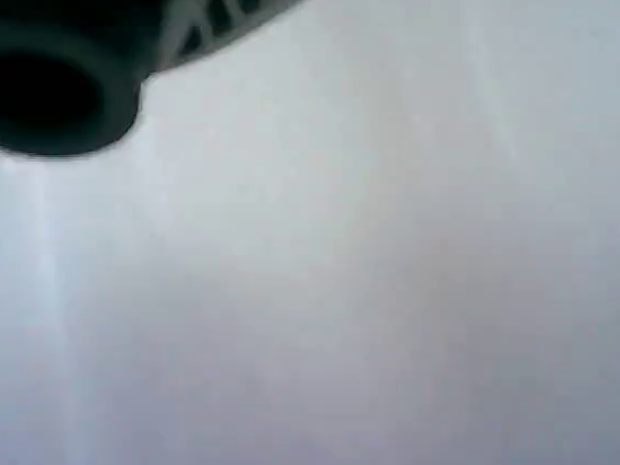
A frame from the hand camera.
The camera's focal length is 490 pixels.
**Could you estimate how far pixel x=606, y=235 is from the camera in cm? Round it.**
The camera is 18 cm from pixel x=606, y=235.

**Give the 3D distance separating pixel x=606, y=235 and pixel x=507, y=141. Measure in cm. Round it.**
It comes to 5 cm.

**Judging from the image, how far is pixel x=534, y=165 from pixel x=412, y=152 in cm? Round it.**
I get 4 cm.

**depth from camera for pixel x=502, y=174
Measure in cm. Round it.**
I'd say 18 cm.

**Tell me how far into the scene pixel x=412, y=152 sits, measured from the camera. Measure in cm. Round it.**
The camera is 18 cm from pixel x=412, y=152.

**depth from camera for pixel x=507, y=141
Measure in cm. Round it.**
Close to 18 cm.

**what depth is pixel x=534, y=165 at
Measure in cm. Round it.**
18 cm, roughly.

